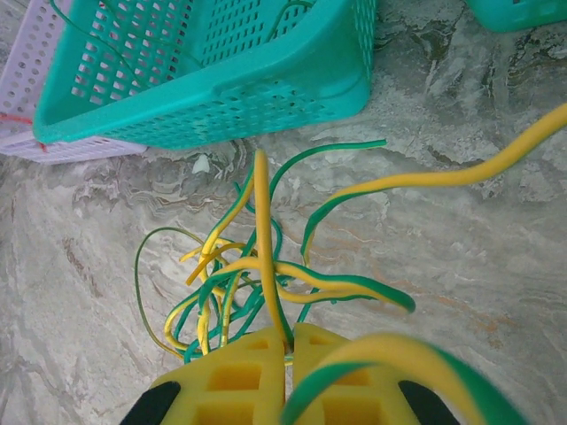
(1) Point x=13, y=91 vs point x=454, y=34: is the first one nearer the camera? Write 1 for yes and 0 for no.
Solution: 0
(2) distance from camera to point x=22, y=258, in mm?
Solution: Approx. 458 millimetres.
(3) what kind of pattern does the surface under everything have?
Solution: Grey marbling with veins
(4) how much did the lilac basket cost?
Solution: Can't tell its price from a photo.
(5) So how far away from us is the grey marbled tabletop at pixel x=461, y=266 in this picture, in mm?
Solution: Approx. 170 millimetres.
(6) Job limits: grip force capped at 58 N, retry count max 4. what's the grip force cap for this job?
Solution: The grip force is capped at 58 N.
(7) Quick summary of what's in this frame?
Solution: A yellow gripper is over a marbled surface with a loose tangle of green and yellow wires, and there are teal and lilac plastic baskets near the top.
